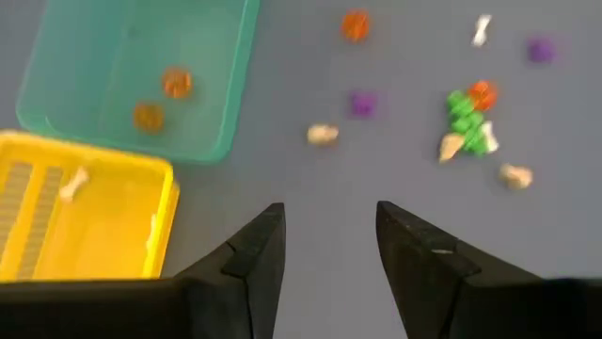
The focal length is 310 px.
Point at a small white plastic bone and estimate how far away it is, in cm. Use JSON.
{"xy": [80, 178], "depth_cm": 24.0}
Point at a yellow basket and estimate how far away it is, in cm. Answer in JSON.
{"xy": [95, 236], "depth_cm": 24.0}
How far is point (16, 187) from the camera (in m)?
0.205
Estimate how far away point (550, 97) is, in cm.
27.1
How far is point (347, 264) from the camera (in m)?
0.247
